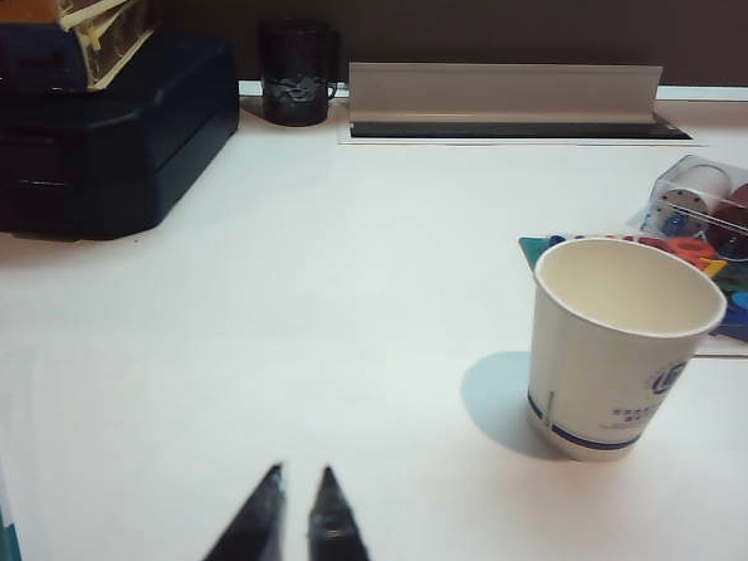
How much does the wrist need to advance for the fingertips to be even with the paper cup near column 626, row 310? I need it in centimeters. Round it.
17 centimeters
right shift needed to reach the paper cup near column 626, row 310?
Yes
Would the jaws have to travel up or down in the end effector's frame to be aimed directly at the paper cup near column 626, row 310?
Down
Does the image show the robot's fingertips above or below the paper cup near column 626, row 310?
Below
